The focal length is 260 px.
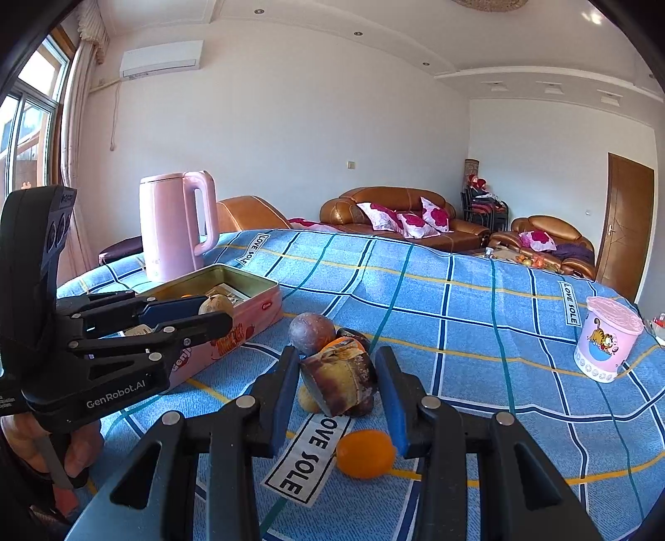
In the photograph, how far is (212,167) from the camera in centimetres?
193.0

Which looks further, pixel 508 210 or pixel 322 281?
pixel 508 210

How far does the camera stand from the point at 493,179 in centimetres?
334.1

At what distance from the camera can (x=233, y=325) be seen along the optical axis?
0.26 metres

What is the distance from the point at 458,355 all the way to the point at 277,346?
0.20m

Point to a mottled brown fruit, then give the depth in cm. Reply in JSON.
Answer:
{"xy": [338, 380], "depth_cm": 10.6}

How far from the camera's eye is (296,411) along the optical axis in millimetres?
189

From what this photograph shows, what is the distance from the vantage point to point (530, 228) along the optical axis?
8.784ft

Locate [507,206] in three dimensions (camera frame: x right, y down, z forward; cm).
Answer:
(267.1, -124.4, 317.8)

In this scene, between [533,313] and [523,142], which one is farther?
[523,142]

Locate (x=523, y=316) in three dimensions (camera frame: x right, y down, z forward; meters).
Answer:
(0.284, 0.046, 0.309)

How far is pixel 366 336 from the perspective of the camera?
292mm

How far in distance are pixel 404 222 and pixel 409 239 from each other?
267mm

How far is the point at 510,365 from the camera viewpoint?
22.5cm

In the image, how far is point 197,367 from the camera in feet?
0.73

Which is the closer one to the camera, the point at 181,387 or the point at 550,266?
the point at 181,387

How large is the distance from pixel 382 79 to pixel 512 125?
2264mm

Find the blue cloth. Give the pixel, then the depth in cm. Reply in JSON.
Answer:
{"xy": [457, 316], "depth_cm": 33.0}

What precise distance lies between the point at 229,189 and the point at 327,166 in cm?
106.1
